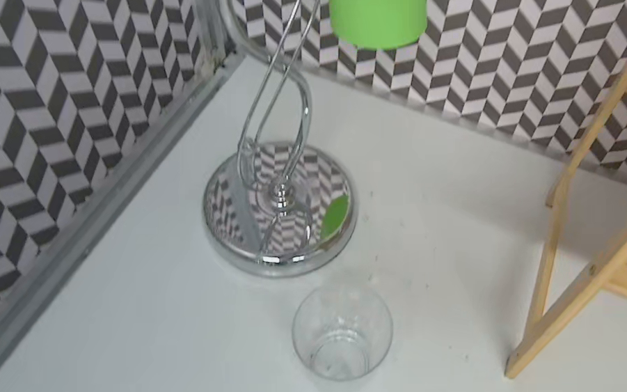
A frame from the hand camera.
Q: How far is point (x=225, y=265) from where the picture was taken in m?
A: 0.47 m
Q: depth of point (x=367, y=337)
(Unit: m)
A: 0.42 m
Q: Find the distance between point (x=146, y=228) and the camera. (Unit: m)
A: 0.50 m
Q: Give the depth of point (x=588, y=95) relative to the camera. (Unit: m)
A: 0.49 m
